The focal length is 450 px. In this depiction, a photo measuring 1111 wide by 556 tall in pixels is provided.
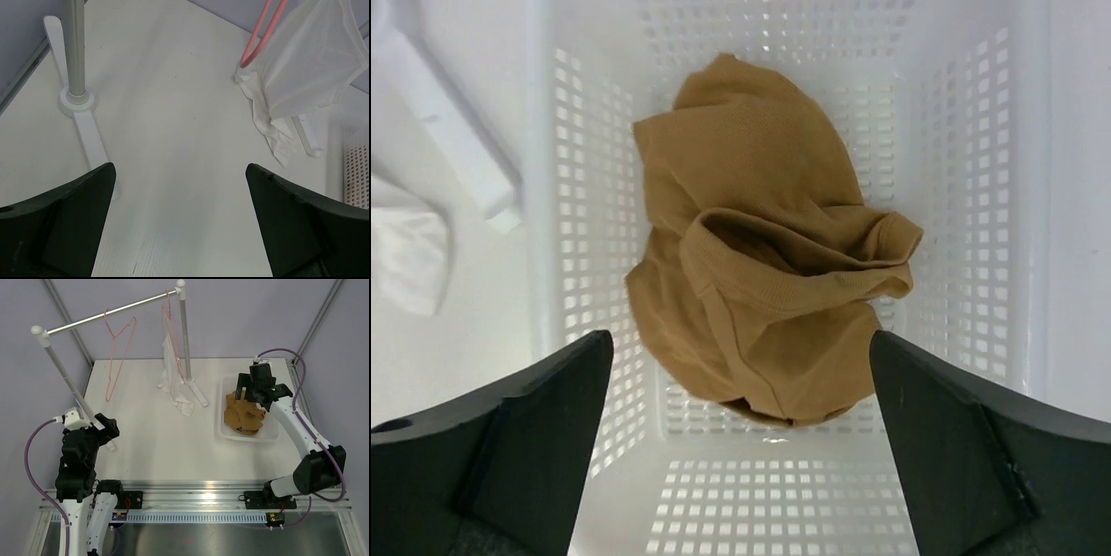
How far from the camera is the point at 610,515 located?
0.271 meters

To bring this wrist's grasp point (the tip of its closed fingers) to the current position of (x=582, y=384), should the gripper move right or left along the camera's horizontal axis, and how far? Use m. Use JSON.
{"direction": "left", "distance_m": 0.043}

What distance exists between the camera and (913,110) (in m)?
0.308

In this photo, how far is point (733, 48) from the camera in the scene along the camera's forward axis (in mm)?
297

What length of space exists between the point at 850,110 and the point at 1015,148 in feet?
0.411

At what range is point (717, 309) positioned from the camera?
0.249 m

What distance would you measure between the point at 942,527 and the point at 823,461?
23.6cm

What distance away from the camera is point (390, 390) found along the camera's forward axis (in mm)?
353

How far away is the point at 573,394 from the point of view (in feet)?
0.383

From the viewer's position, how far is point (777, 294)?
0.769ft

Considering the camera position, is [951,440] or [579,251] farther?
[579,251]

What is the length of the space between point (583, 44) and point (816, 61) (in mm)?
152

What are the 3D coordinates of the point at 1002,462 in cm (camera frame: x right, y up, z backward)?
(4.3, -3.0, -7.5)

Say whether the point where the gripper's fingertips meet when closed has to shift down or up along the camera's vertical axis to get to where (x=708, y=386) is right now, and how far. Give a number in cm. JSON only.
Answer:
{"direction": "down", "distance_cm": 4.7}

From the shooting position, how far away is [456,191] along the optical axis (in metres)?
0.341

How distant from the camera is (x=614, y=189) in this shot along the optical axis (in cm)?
28.9

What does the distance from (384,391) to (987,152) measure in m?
0.459

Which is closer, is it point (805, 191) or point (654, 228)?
point (805, 191)

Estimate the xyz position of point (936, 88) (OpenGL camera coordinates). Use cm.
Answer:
(12.2, 12.4, -28.7)

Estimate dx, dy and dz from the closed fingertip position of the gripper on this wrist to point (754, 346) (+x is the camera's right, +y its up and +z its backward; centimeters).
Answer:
(0.7, -1.6, -10.1)

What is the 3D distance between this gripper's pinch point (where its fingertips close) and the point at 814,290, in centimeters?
10.4

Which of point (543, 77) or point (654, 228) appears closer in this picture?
point (543, 77)

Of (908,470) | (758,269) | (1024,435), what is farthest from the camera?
(758,269)

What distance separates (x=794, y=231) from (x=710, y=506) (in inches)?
7.14

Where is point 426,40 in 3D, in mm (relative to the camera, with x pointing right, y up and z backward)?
(-237, 180, -333)

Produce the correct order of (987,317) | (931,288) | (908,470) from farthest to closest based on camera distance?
(931,288), (987,317), (908,470)

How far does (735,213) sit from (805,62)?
0.448 ft
